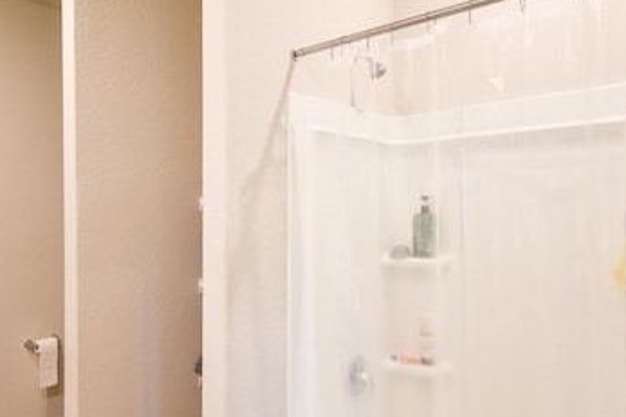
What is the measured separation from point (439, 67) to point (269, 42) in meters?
0.54

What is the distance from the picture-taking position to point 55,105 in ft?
10.0

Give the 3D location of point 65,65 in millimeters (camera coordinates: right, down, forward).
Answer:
(-1103, -632, 2159)

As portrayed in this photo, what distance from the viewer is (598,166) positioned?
135 centimetres

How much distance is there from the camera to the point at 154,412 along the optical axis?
2.43 metres

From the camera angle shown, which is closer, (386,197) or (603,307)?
(603,307)

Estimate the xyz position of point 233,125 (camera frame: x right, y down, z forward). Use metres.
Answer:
(-0.25, -0.25, 1.52)

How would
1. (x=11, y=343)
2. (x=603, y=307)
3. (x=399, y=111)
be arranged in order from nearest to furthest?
1. (x=603, y=307)
2. (x=399, y=111)
3. (x=11, y=343)

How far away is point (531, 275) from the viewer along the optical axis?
4.87 feet

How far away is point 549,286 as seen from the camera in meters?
1.47

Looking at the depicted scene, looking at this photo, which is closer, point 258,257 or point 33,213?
point 258,257

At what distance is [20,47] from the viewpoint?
2903 mm

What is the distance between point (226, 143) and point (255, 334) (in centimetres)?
61

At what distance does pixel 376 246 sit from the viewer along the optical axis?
5.55 ft

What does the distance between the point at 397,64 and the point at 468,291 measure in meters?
0.75

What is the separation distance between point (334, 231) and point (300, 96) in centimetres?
46

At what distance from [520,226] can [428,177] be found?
29cm

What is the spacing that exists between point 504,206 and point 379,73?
59 centimetres

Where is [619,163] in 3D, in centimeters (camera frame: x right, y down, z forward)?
(76, -11, 131)

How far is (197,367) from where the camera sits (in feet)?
8.18

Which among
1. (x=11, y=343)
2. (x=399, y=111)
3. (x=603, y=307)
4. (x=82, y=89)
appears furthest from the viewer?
(x=11, y=343)

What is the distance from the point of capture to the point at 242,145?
155cm
